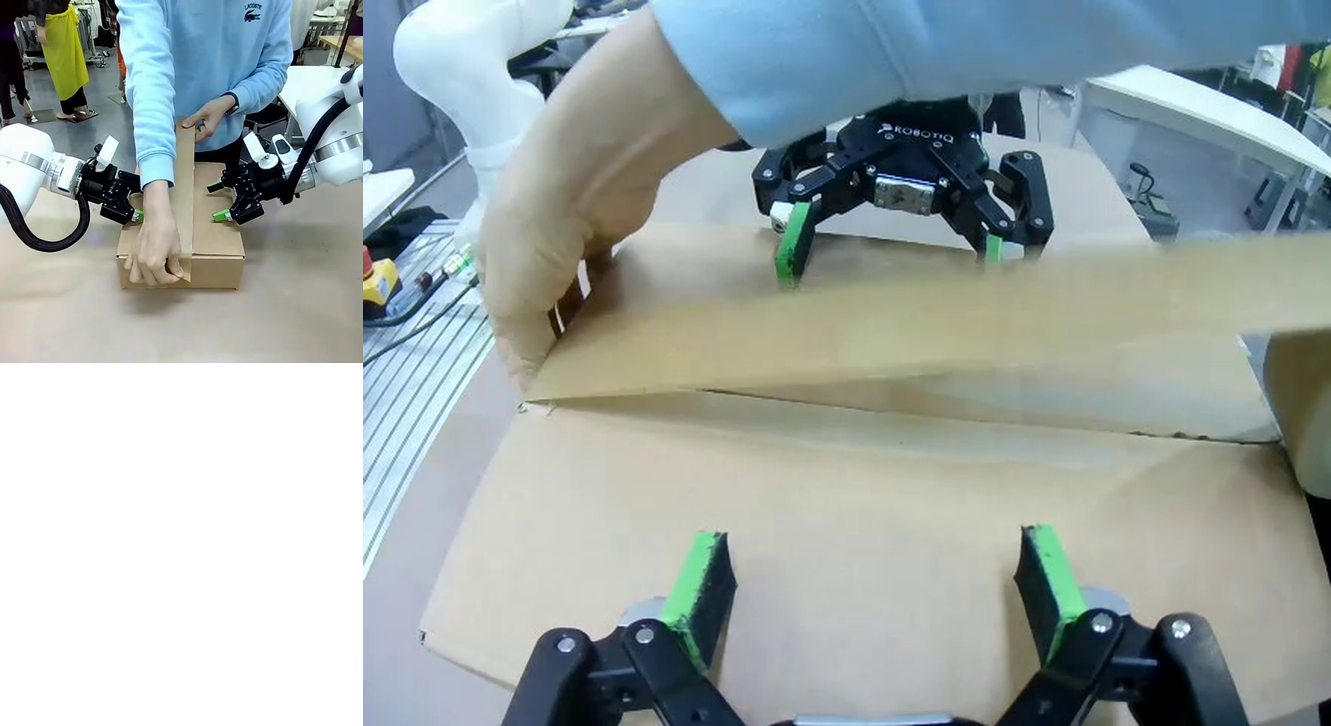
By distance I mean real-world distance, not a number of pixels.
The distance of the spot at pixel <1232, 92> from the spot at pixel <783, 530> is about 6632 mm.
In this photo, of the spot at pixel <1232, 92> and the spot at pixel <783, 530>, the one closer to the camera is the spot at pixel <783, 530>.
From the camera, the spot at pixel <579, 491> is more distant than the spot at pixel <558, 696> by 83 mm.
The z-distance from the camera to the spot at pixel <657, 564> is 146 mm.
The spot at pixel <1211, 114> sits 1173 mm from the camera.
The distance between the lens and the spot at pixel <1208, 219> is 2615 mm.
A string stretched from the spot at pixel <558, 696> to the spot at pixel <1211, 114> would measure 1705 mm.
